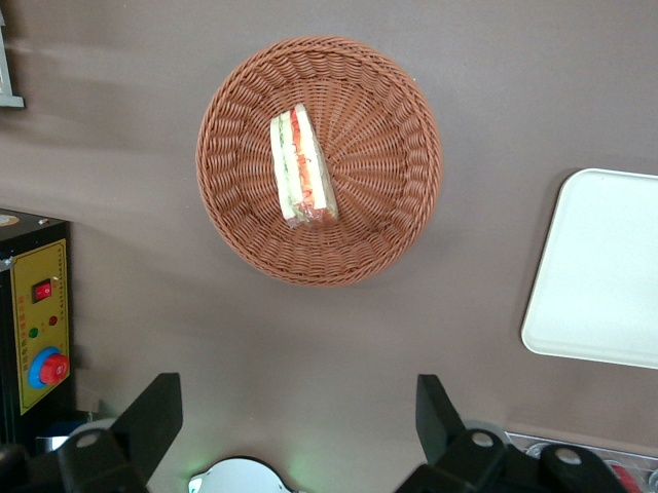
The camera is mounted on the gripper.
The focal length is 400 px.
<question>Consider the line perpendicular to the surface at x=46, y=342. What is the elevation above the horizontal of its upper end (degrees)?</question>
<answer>2</answer>
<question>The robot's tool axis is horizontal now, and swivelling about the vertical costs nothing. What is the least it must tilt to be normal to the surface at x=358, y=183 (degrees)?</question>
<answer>86</answer>
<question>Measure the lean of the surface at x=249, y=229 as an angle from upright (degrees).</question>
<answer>33</answer>
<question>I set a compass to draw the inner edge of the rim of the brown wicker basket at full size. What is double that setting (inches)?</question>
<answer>10.8</answer>
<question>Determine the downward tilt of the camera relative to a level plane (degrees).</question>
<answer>73</answer>
